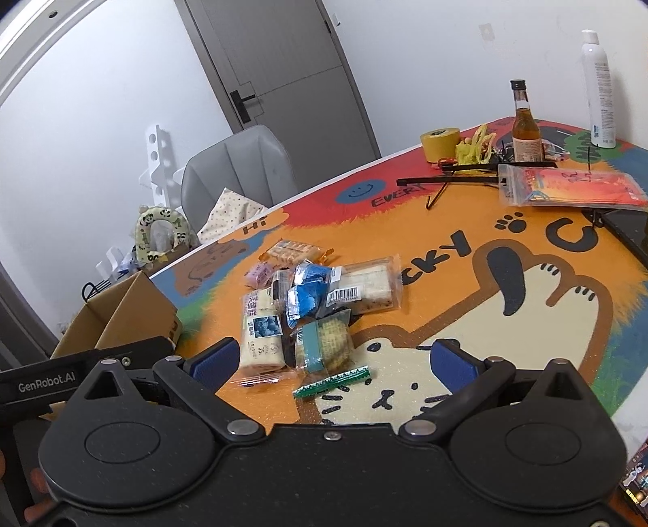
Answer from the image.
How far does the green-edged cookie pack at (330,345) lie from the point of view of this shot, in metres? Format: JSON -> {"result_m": 0.244}
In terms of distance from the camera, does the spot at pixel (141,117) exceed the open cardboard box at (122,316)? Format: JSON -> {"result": true}
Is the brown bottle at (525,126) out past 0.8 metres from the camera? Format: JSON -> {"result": false}
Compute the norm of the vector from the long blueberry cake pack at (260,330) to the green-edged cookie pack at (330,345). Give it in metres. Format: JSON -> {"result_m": 0.078}
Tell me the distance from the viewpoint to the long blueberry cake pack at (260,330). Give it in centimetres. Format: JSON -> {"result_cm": 28.3}
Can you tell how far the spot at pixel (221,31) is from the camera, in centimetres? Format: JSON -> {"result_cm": 139.1}
